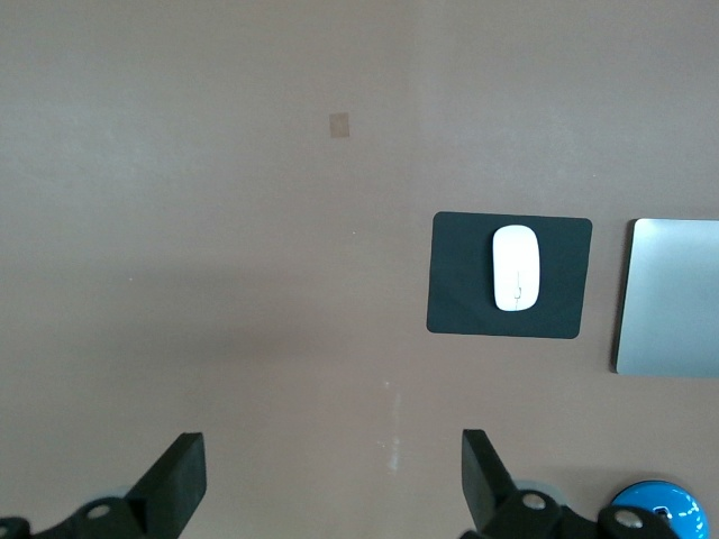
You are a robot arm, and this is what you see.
**How far is the point at [270, 355] from me, looking through this camera, in m?**
0.600 m

**Tell me the distance from the camera to the point at [500, 317]. Give it in m.**
0.587 m

**Find the real distance, not the image one, between the point at [579, 83] and the point at [256, 307]. Give it in m.**
0.502 m

**Along the viewing direction, how far away is the point at [106, 323], in m?**
0.597 m

